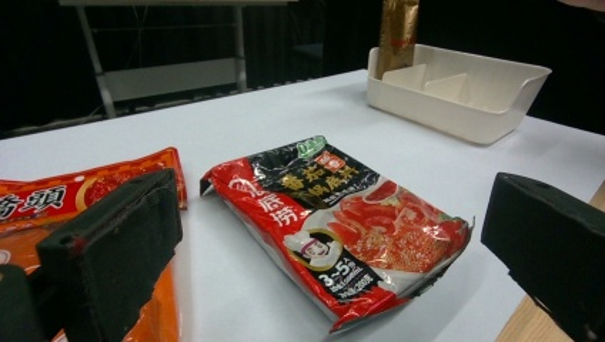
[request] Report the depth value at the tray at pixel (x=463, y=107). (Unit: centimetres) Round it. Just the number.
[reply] 41
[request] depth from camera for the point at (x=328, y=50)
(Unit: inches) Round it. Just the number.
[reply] 61
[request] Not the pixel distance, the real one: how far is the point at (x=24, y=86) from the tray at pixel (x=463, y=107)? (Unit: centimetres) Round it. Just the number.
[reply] 218
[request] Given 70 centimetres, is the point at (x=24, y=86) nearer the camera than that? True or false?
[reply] false
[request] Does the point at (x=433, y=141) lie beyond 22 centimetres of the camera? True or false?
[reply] true
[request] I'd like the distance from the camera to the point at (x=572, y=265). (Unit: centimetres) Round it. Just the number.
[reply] 7
